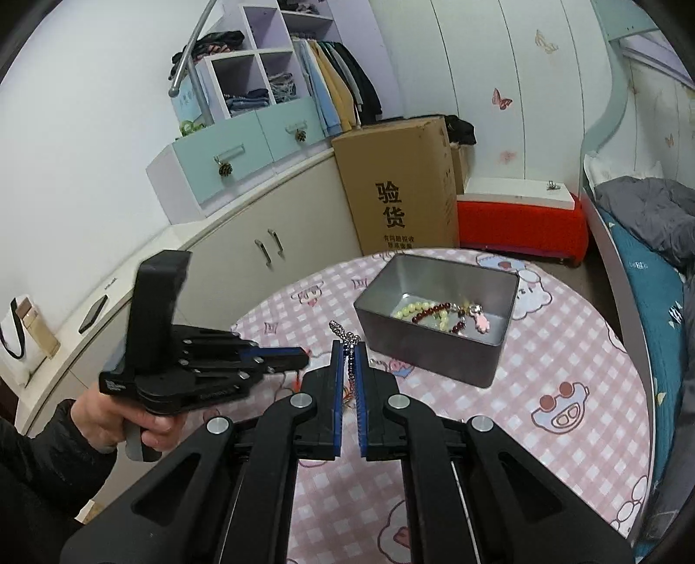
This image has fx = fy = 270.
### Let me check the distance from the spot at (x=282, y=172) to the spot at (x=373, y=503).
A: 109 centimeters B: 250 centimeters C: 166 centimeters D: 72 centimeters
A: 109 centimeters

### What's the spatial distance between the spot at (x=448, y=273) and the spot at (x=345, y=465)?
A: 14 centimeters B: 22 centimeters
B: 22 centimeters

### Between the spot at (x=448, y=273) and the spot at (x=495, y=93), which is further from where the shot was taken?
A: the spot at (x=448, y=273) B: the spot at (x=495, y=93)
B: the spot at (x=495, y=93)

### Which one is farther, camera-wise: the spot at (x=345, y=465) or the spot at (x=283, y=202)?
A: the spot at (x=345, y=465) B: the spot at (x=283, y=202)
B: the spot at (x=283, y=202)

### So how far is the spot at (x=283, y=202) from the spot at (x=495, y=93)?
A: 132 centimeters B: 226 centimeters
A: 132 centimeters

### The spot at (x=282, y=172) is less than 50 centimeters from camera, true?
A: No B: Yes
A: No

